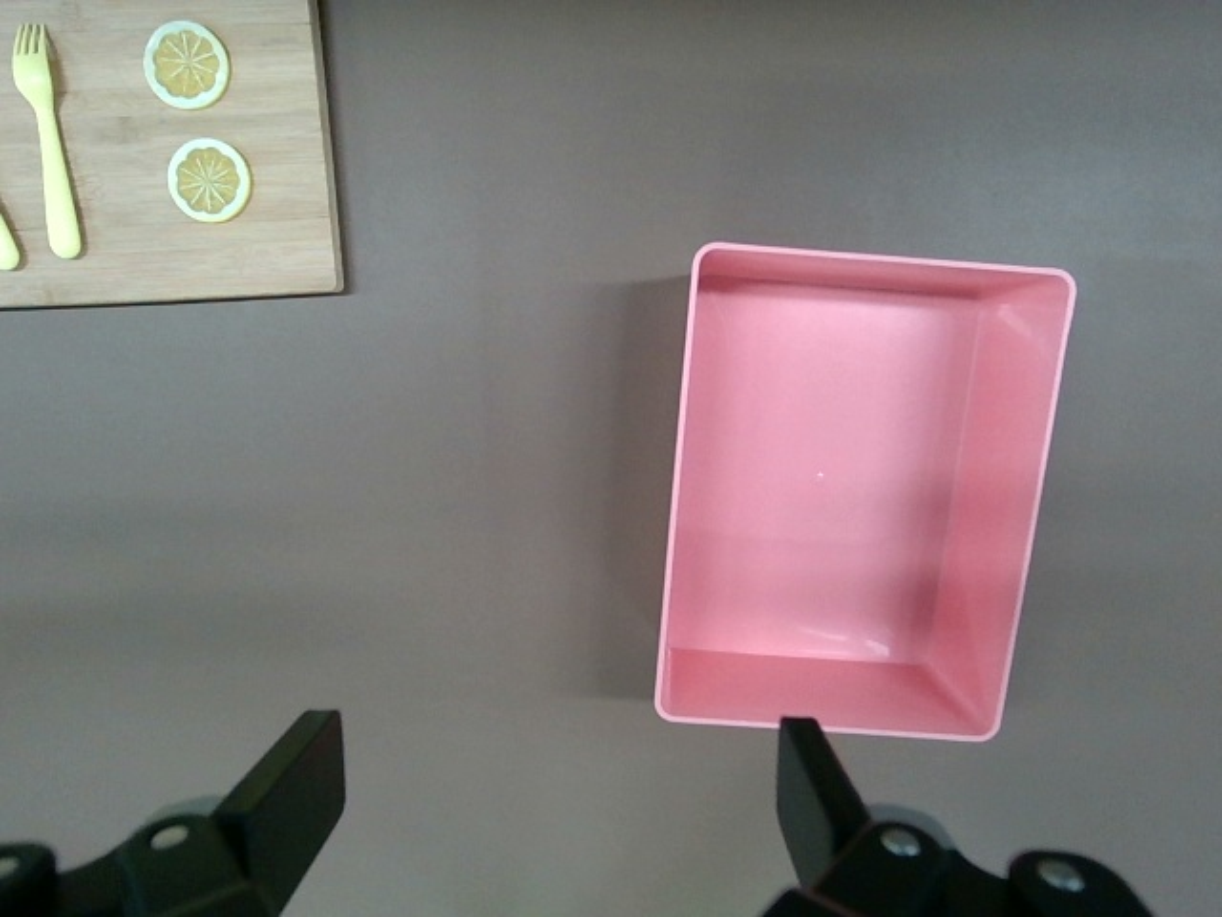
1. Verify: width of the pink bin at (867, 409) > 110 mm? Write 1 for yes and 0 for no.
1
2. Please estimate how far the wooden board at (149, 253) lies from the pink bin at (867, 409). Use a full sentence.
The vector from the wooden board at (149, 253) to the pink bin at (867, 409) has a length of 561 mm.
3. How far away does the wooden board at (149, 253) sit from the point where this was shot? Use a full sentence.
The wooden board at (149, 253) appears at a camera distance of 553 mm.
